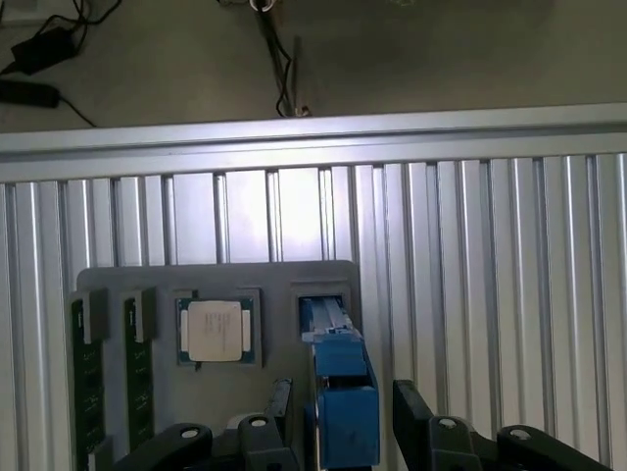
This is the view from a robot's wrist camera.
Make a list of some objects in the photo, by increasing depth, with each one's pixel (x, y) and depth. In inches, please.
blue connector: [347, 398]; 4.9 in
green RAM module: [138, 309]; 10.0 in
green RAM module: [88, 383]; 10.3 in
gray plastic board: [212, 395]; 10.9 in
black power adapter: [45, 50]; 44.2 in

